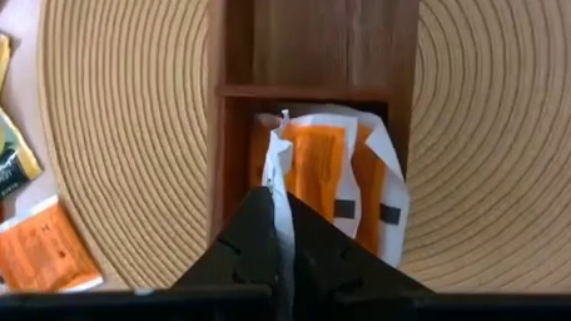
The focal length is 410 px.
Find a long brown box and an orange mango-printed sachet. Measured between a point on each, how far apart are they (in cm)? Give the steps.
Long brown box: pixel (274, 58), depth ≈ 18.5 cm
Orange mango-printed sachet: pixel (31, 247), depth ≈ 26.7 cm
Offset across the image ≈ 18.9 cm
Depth offset = 26.7 − 18.5 = 8.2 cm
Total distance = √(offset across the image² + depth offset²) = √(18.9² + 8.2²) = 20.6 cm
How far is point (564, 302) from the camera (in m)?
0.036
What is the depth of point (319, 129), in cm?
14.1
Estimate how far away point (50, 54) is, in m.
0.248
